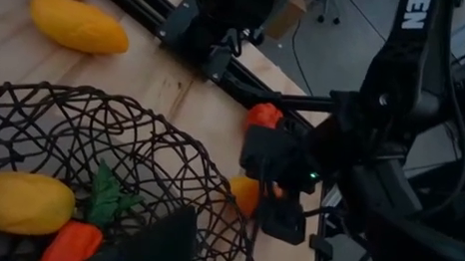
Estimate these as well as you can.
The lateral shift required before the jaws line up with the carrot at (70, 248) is 18cm left.
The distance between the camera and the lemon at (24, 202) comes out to 27cm.
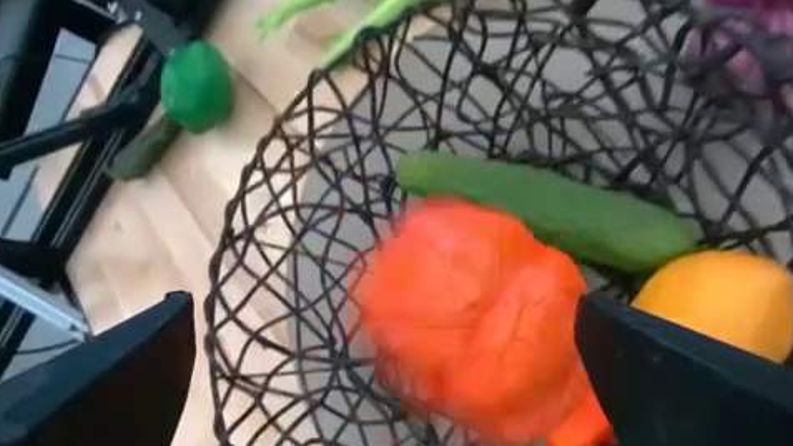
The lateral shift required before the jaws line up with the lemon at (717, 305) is 14cm right.
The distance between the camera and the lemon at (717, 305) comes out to 21cm.
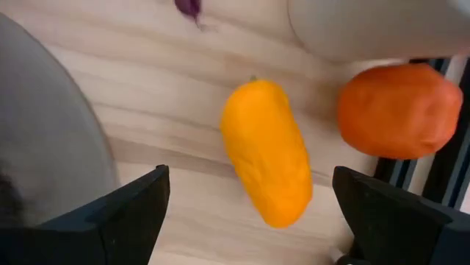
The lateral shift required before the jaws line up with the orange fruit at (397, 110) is 10cm right.
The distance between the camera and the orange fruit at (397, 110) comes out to 15cm.
